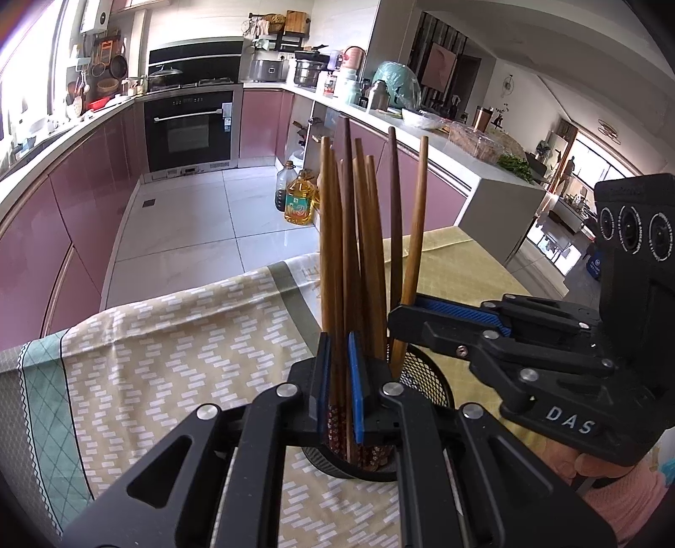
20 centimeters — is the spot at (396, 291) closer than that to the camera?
Yes.
